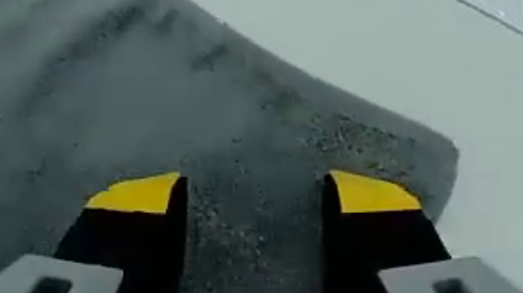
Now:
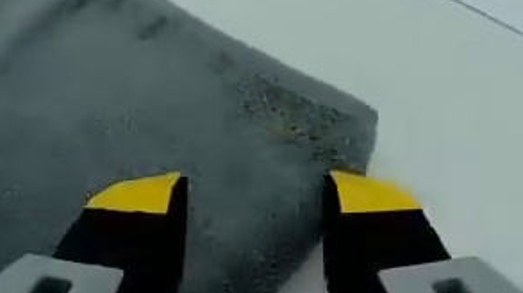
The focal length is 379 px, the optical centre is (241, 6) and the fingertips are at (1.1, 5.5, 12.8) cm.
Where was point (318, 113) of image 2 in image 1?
[371, 134]
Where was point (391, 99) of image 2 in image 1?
[459, 131]
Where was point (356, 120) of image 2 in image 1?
[420, 145]
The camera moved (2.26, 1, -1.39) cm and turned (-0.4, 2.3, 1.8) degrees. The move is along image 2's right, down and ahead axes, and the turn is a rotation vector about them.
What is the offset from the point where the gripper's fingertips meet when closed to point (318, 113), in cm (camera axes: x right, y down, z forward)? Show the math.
Same point in image 1: (371, 134)
Lens distortion: too large to triangulate
Estimated depth ≈ 14.8 cm
Right of the camera ≈ 3.1 cm
Down from the camera ≈ 4.4 cm
From the fingertips = (right, down, depth) - fingertips = (3.1, 4.4, 14.8) - (1.1, 5.5, 12.8) = (2.0, -1.1, 2.0) cm
Would closing now pinch that exact spot? no
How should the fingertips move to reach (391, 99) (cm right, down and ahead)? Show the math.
Same point in image 1: (459, 131)
Lens distortion: too large to triangulate
Estimated depth ≈ 15.6 cm
Right of the camera ≈ 6.7 cm
Down from the camera ≈ 4.1 cm
From the fingertips = (right, down, depth) - fingertips = (6.7, 4.1, 15.6) - (1.1, 5.5, 12.8) = (5.6, -1.4, 2.8) cm
Would closing now pinch that exact spot? no
